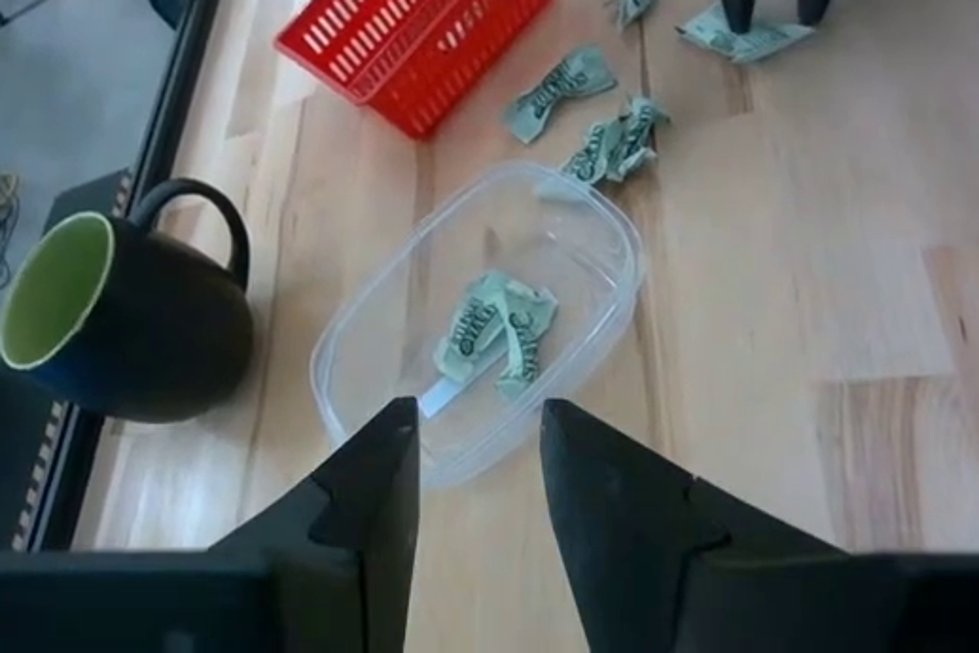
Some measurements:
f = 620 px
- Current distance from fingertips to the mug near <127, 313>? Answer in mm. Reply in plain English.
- Distance from the claw tips to the mug near <127, 313> is estimated at 232 mm.
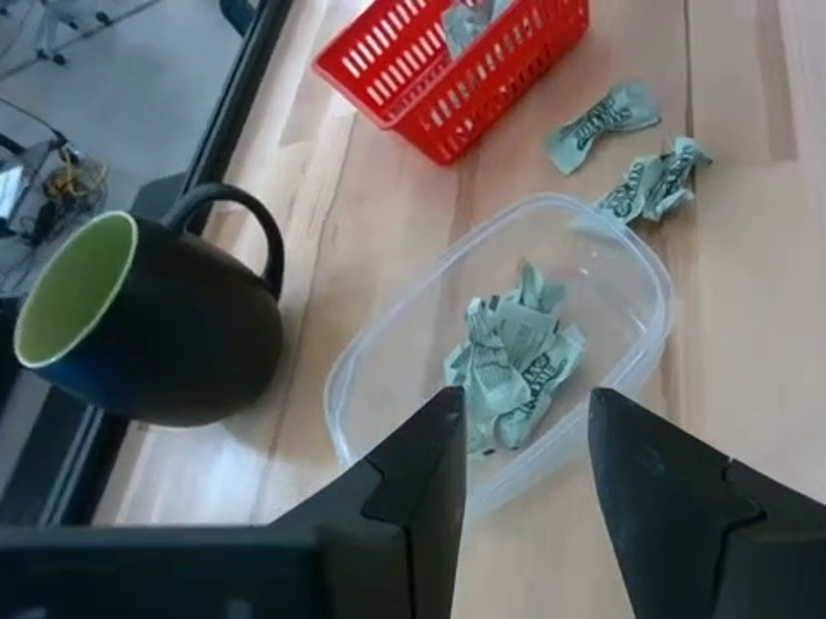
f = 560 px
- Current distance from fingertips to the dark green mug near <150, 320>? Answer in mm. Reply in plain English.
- Distance from the claw tips to the dark green mug near <150, 320> is estimated at 217 mm.
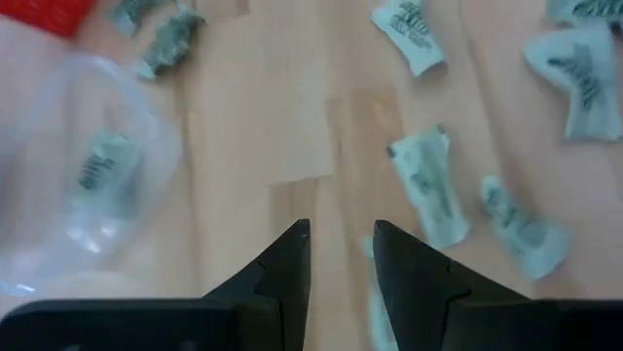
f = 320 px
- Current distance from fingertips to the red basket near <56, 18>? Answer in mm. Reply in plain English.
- Distance from the claw tips to the red basket near <56, 18> is estimated at 308 mm.
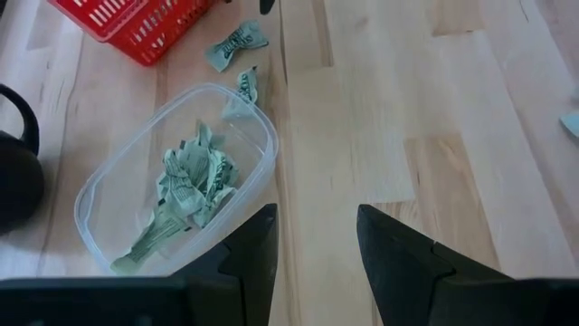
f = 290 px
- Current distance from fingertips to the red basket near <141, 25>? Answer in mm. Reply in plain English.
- Distance from the claw tips to the red basket near <141, 25> is estimated at 253 mm.
